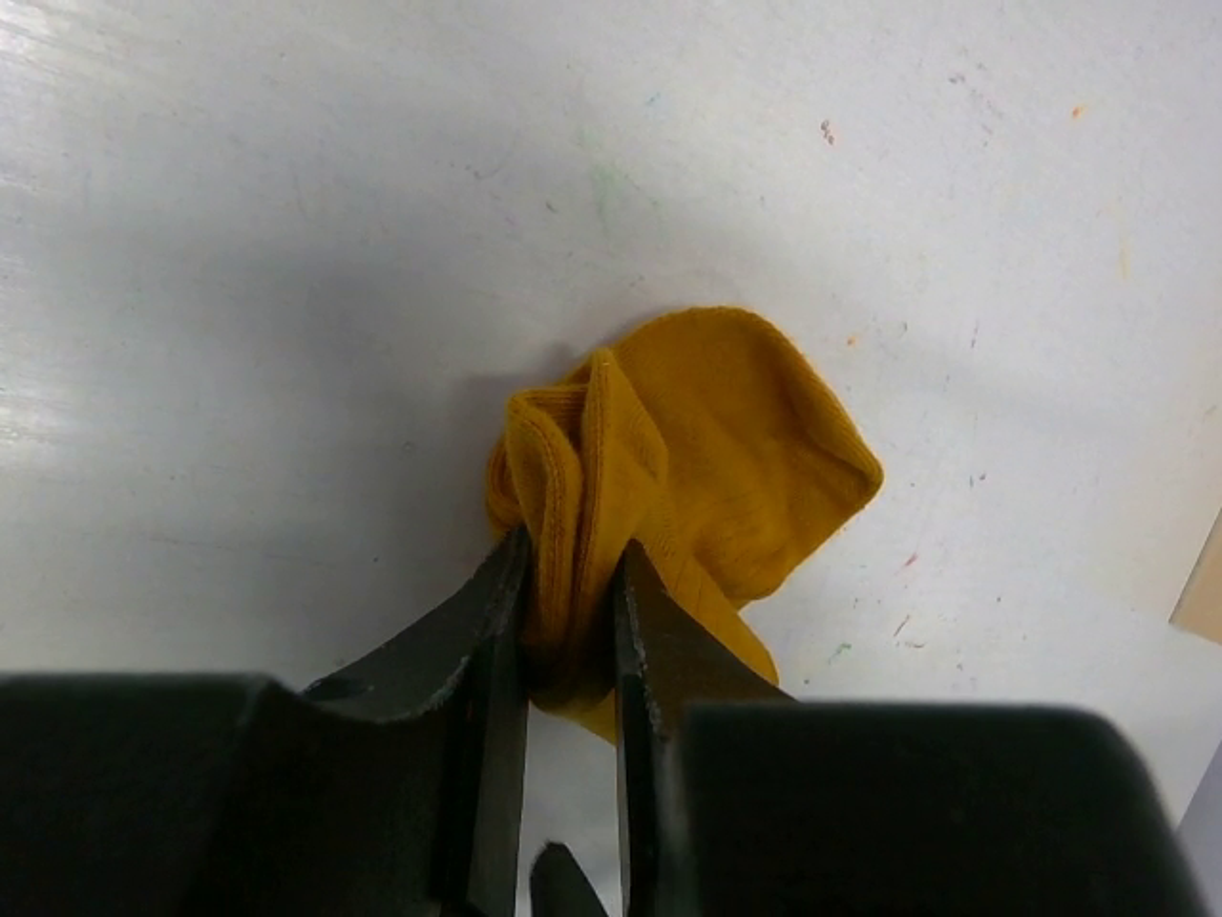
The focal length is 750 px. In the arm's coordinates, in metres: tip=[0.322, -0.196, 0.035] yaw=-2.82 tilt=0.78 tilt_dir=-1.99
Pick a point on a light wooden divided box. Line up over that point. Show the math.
Light wooden divided box: pixel (1198, 612)
Where the gripper would land: (522, 512)
Gap right in the image ≈ 0.417 m
Gap up in the image ≈ -0.150 m
Image right, in the arm's axes = (cos(yaw), sin(yaw)) = (cos(-2.82), sin(-2.82)) = (-0.949, -0.316)
Image up, in the arm's axes = (-sin(yaw), cos(yaw)) = (0.316, -0.949)
Move = gap right × image right + gap up × image up = 0.417 × (-0.949, -0.316) + (-0.150) × (0.316, -0.949) = (-0.443, 0.011) m
Goal = tip + move = (0.322, -0.196) + (-0.443, 0.011) = (-0.121, -0.185) m
Distance to move = √((-0.443)² + 0.011²) = 0.443 m
Already lined up (within 0.02 m)? 0.443 ≥ 0.02, so no
